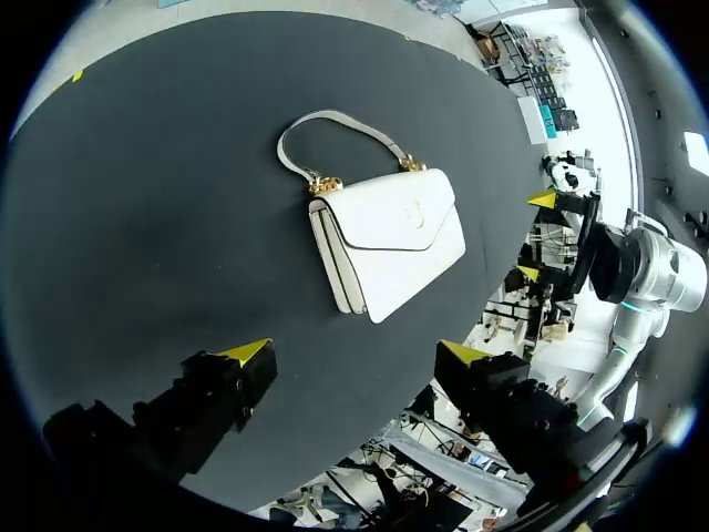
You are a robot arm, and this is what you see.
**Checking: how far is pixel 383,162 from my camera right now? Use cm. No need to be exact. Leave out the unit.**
30

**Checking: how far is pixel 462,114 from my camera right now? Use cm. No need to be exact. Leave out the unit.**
43

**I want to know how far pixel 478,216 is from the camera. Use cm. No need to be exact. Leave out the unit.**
47

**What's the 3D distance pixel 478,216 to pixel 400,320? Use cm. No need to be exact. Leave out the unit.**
31

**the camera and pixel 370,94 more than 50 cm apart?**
No.

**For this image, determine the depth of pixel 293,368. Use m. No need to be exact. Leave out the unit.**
0.25

